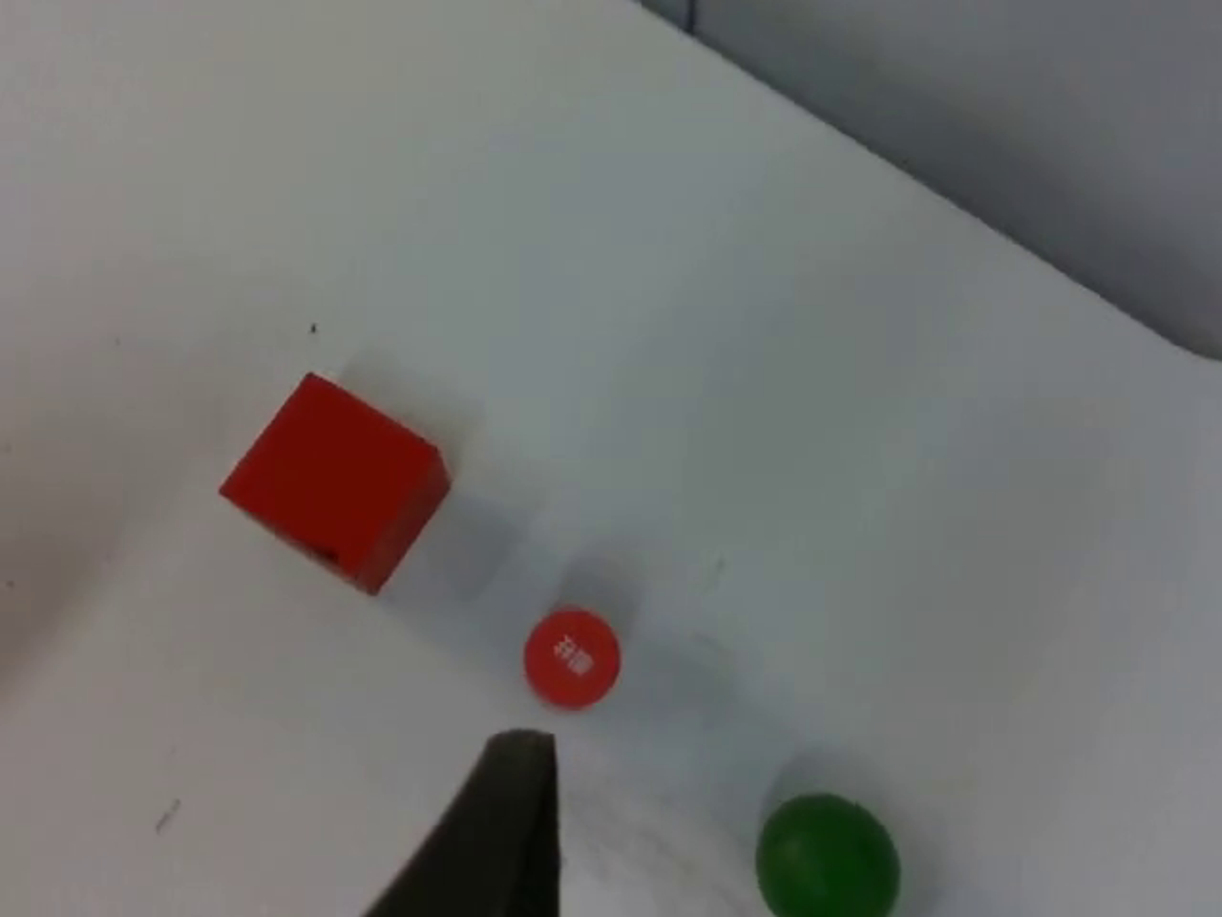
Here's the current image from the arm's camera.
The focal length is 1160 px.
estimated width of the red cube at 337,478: 6.2cm
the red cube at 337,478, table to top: 5.1cm
